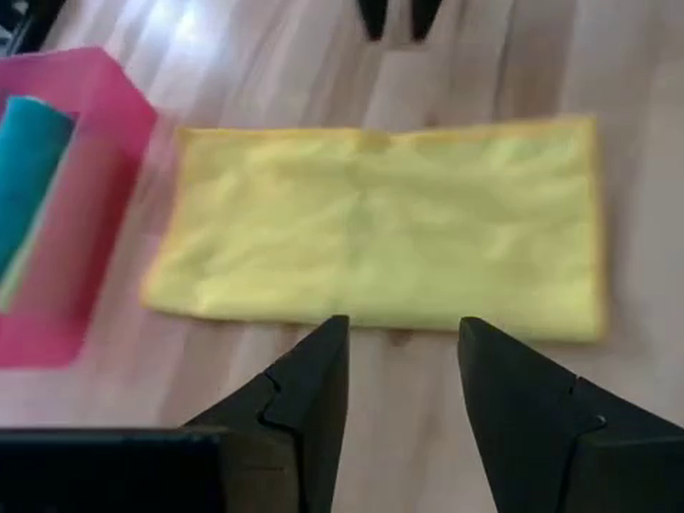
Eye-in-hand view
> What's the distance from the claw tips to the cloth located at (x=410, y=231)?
20 centimetres
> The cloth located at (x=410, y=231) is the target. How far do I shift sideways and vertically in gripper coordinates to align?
2 centimetres to the right; 3 centimetres down
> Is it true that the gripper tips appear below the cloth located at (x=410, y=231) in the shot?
yes
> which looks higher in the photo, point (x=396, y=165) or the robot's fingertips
point (x=396, y=165)
